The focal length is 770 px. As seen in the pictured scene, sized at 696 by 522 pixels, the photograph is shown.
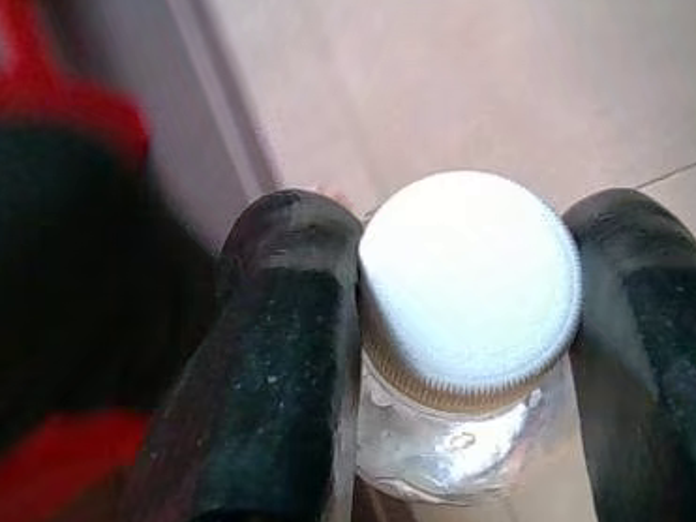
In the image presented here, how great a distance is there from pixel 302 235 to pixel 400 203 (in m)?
0.013

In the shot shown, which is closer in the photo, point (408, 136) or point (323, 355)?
point (323, 355)

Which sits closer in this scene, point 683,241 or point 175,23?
point 683,241

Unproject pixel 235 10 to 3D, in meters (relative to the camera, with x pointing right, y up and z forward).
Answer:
(-0.112, 0.251, 0.752)

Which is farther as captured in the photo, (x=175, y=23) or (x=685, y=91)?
(x=175, y=23)

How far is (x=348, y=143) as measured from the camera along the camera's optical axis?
28.39 inches

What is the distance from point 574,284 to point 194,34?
0.746 metres

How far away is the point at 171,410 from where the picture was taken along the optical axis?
0.066 meters

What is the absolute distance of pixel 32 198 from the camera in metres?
0.372

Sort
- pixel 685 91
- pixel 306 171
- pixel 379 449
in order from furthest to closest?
pixel 306 171, pixel 685 91, pixel 379 449

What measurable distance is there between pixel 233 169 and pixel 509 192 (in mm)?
693

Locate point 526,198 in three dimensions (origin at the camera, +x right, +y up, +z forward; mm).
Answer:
(21, 7, 88)

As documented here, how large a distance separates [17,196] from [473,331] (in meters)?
0.333

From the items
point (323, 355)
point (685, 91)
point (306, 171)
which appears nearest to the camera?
point (323, 355)

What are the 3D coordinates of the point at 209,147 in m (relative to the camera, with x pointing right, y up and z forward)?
(-0.138, 0.115, 0.772)

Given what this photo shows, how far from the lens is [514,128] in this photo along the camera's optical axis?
66.4 cm

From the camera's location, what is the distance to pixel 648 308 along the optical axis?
7.0 centimetres

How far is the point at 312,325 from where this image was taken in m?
0.068

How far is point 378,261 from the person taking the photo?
0.087m

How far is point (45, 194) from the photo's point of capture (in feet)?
1.235

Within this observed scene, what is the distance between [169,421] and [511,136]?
635 mm

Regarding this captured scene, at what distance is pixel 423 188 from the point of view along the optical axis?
0.295 ft
